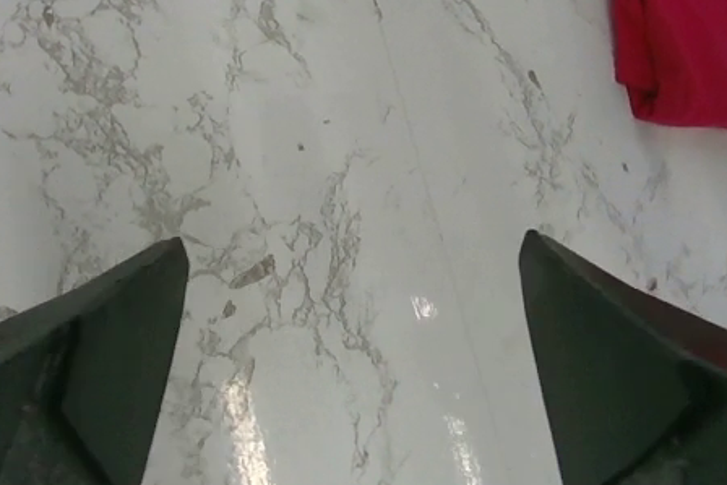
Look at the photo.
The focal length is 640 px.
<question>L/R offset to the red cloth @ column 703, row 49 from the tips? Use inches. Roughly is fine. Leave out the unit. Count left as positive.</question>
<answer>-10</answer>
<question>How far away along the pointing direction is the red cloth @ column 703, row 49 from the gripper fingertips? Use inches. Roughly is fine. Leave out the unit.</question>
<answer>12</answer>
